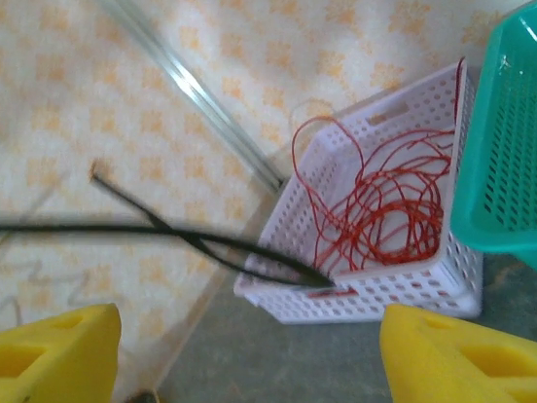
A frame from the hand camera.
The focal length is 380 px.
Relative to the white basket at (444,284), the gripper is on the left.
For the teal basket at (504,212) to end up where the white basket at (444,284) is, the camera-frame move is 1.6 inches to the left, 2.3 inches down and 0.5 inches forward.
